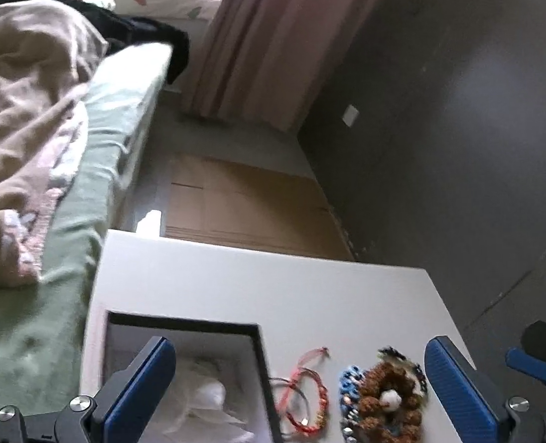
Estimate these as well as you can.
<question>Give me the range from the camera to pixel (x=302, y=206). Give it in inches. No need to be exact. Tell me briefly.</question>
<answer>Pixel (x=302, y=206) lies at roughly 50 inches from the camera.</answer>
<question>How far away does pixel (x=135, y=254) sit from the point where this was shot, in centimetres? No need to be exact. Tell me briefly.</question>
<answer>Pixel (x=135, y=254) lies at roughly 27 centimetres from the camera.</answer>
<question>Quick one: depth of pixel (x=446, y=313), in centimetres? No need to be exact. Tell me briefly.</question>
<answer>The distance between the lens and pixel (x=446, y=313) is 37 centimetres.</answer>
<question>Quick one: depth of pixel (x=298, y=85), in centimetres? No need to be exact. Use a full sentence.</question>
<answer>From where the picture was taken, pixel (x=298, y=85) is about 148 centimetres away.</answer>
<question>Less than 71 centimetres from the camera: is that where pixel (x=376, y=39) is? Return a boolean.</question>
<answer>False</answer>
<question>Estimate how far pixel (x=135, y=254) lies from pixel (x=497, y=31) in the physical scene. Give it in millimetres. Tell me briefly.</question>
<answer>The Euclidean distance from pixel (x=497, y=31) to pixel (x=135, y=254) measures 1075 millimetres.</answer>
